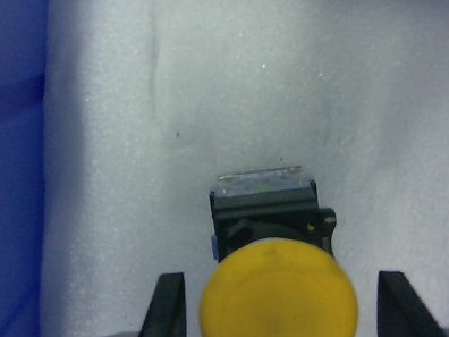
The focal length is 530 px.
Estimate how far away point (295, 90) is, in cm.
19.3
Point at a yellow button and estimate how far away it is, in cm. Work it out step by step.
Location: (279, 310)
Opposite edges: (200, 311), (357, 311)
Size in the image = 357 - 200 = 157 px
Real size ≈ 3.7 cm
Distance from the camera = focal length × real size / size in the image = 530 × 3.7 / 157 = 12.5 cm
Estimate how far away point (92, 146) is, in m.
0.194
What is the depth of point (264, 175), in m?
0.195
